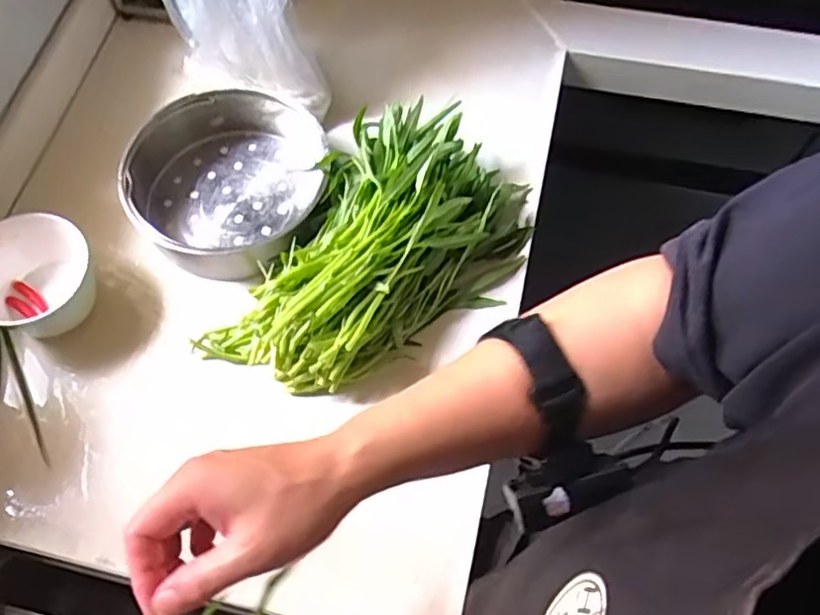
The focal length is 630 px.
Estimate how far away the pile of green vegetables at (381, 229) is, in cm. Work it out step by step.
Edges: (460, 107), (273, 374)
Actual size ≈ 31.9 cm
Size in the image = √((460 − 273)² + (374 − 107)²) = 326 px
Depth = focal length × actual size / size in the image = 630 × 31.9 / 326 = 61.6 cm
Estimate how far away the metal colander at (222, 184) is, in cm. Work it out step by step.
Edges: (117, 181), (324, 181)
Actual size ≈ 22.2 cm
Size in the image = 324 − 117 = 207 px
Depth = focal length × actual size / size in the image = 630 × 22.2 / 207 = 67.6 cm
